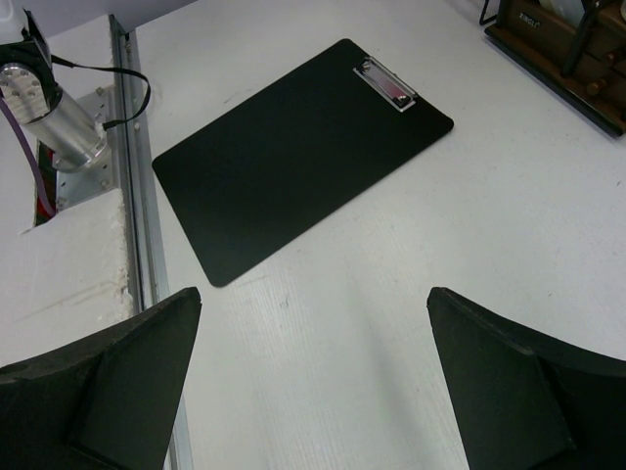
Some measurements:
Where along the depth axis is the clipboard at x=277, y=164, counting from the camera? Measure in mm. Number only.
442
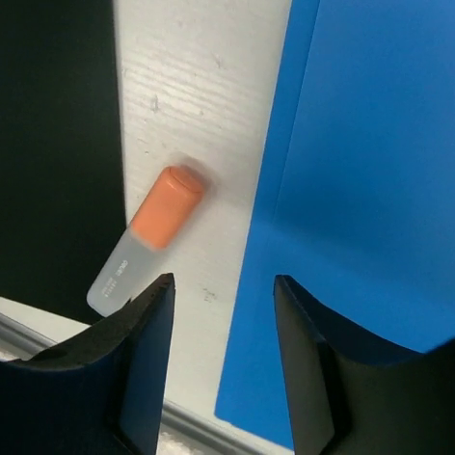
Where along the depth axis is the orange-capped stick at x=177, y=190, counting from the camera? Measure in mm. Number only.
181
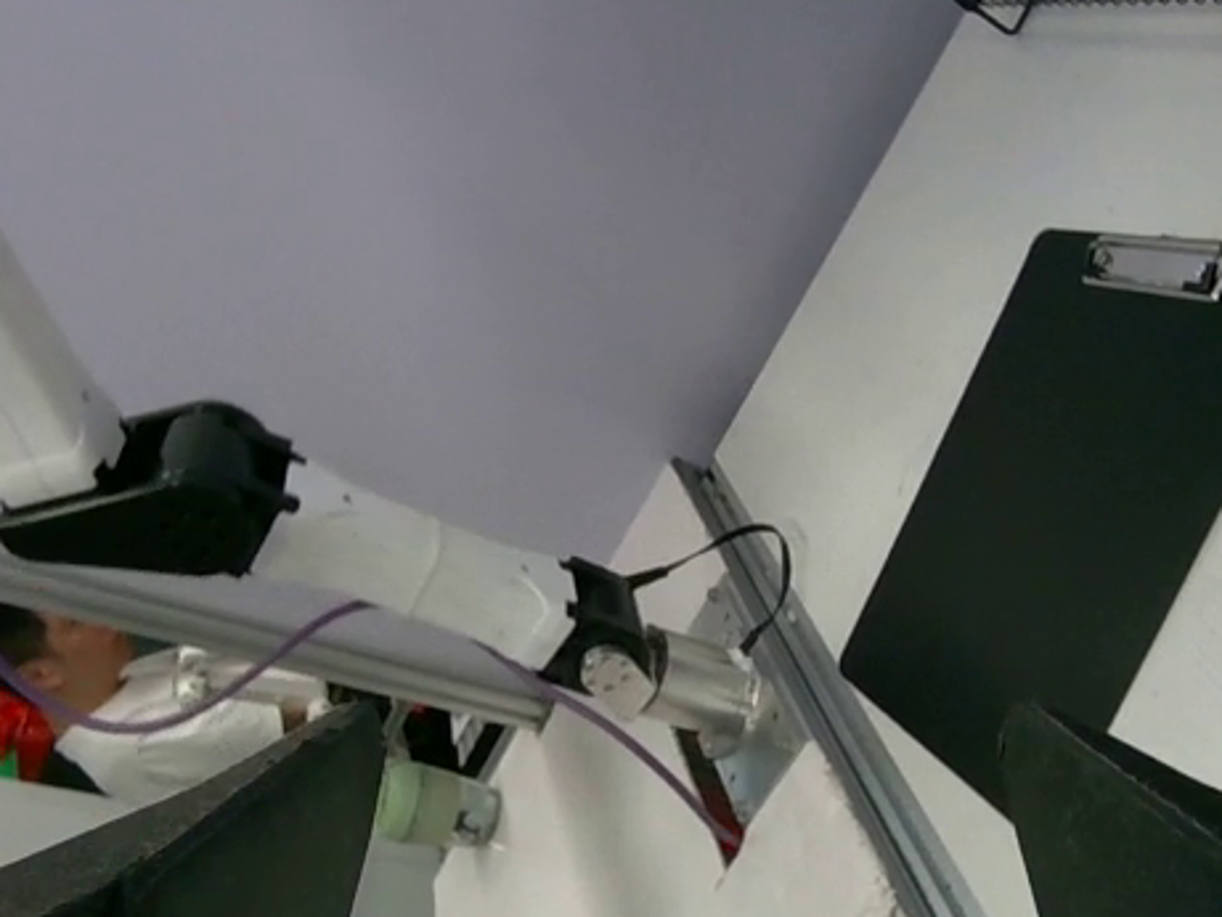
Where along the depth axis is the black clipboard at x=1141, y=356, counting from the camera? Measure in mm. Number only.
544
